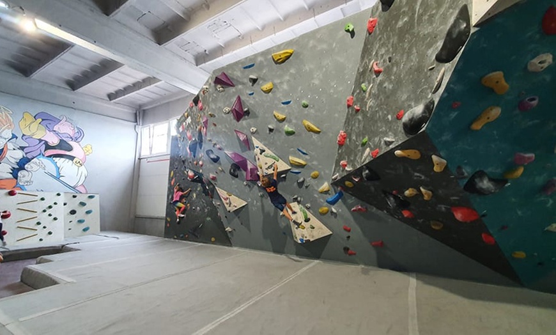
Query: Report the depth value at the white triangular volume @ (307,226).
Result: Estimated at 491.4 cm.
